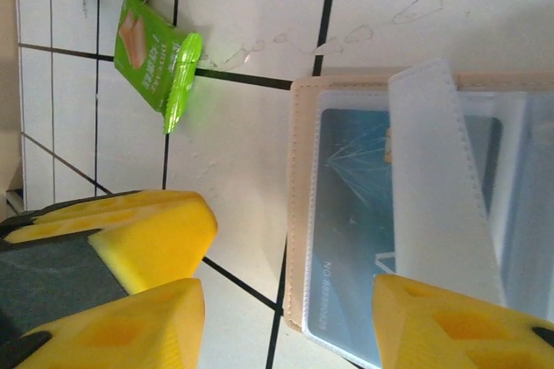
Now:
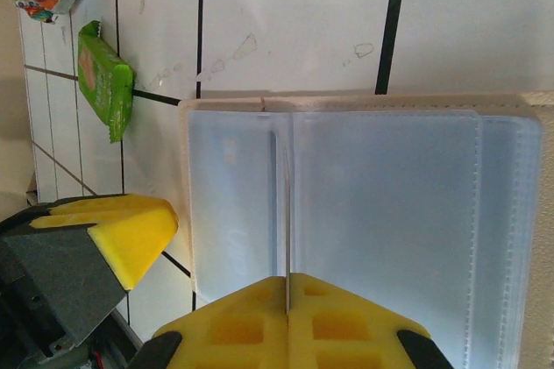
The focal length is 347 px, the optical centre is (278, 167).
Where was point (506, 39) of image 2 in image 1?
out of view
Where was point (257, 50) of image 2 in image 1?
[443, 10]
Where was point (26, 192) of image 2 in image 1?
[6, 191]
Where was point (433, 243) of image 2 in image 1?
out of view
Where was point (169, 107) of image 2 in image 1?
[260, 90]
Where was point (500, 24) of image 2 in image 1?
out of view
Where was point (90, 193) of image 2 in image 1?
[106, 194]
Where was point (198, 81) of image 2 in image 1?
[319, 54]
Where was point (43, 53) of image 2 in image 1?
[50, 29]
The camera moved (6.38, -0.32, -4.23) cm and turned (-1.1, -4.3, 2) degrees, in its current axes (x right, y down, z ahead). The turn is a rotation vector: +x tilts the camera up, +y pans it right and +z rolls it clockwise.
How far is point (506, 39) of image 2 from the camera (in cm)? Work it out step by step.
Match in image 1: out of view, so can't triangulate
Depth by eye: about 8.1 cm
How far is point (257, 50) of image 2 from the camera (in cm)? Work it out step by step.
Match in image 1: (443, 10)
Lens distortion: small
Corrected for the turn = (443, 10) rotated by (1.1, 4.3, -2) degrees = (472, -11)
Shift in x = 472 - 257 = 215 px
Pixels from centre = 472 - 278 = 194 px
Depth = (focal length * move right - pixels from centre * move ahead) / shift = (347 * 6.38 - 194 * (-4.23)) / 215 = (2213.86 - (-820.62)) / 215 = 3034.48 / 215 = 14.1 cm
